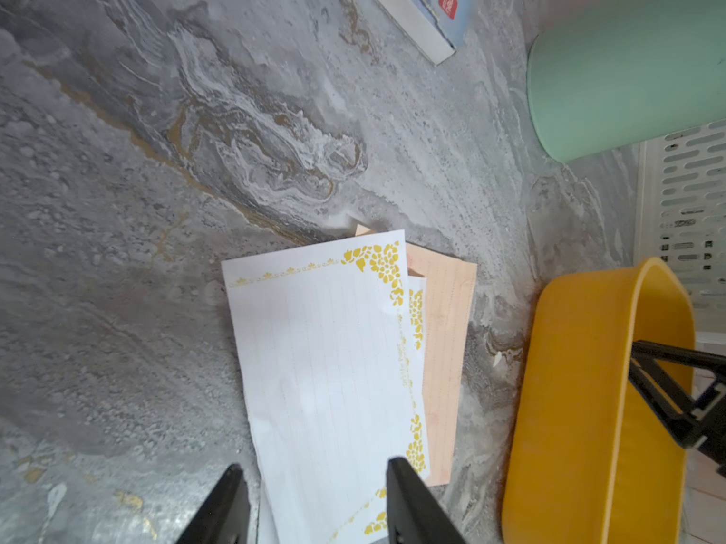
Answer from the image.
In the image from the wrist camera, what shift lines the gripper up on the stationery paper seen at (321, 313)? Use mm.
2 millimetres to the right; 10 millimetres up
